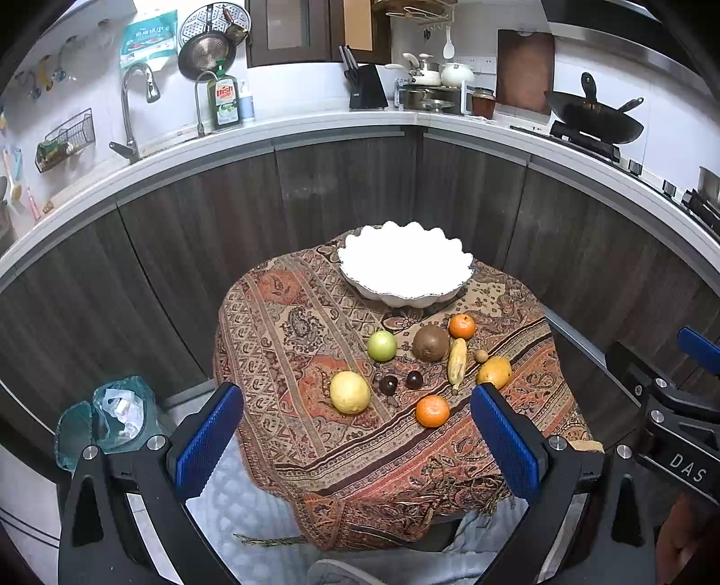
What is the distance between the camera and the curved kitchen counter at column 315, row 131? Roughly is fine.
585 millimetres
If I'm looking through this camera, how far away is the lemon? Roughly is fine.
350 millimetres
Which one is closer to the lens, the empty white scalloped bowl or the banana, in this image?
the banana
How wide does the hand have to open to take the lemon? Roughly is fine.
57 millimetres
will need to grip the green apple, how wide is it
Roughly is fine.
47 millimetres
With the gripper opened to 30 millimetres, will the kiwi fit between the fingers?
no
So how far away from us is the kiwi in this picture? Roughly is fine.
414 millimetres
